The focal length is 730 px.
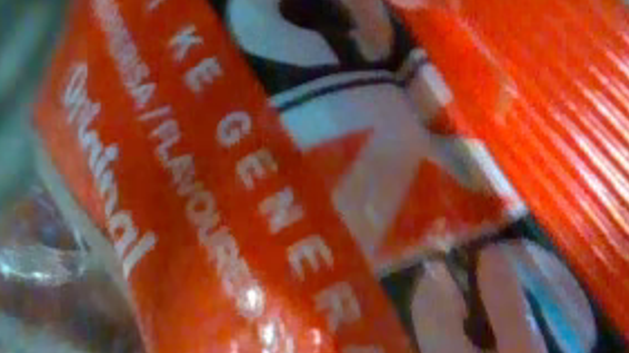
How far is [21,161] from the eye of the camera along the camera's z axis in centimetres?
18.2

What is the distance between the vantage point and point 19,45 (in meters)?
0.170

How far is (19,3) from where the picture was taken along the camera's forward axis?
0.541ft

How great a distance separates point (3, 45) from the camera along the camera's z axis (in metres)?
0.169

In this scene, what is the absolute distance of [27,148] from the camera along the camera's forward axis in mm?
181

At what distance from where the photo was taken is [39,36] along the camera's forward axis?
0.559ft
